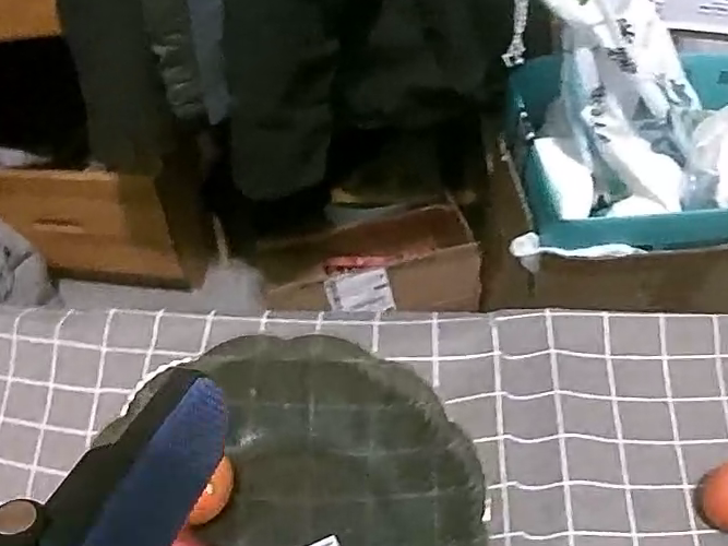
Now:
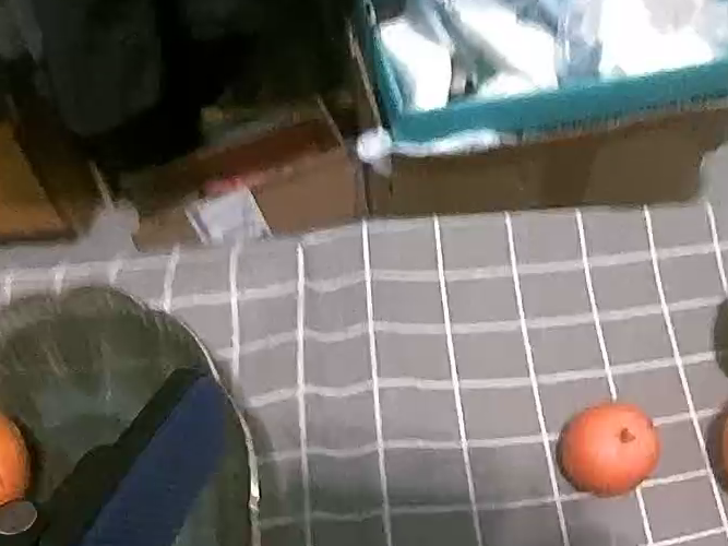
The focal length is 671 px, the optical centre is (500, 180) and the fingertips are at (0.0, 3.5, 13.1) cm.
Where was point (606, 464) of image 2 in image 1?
out of view
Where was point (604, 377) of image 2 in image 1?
out of view
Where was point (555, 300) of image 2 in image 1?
[693, 382]
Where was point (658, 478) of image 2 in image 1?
out of view
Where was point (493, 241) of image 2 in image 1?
[648, 332]
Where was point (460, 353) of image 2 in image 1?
[623, 417]
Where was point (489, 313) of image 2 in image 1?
[644, 388]
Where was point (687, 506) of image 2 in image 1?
out of view
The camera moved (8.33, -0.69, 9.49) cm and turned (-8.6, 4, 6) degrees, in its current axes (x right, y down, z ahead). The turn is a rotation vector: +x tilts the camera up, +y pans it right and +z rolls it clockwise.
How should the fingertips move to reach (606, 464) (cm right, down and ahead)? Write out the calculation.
Match in image 1: out of view, so can't triangulate
Depth: about 27.6 cm
Right of the camera: about 4.7 cm
Down from the camera: about 12.6 cm
Offset = (right, down, depth) - fingertips = (4.7, 12.6, 27.6) - (0.0, 3.5, 13.1) = (4.7, 9.1, 14.5) cm
Between the fingers? no
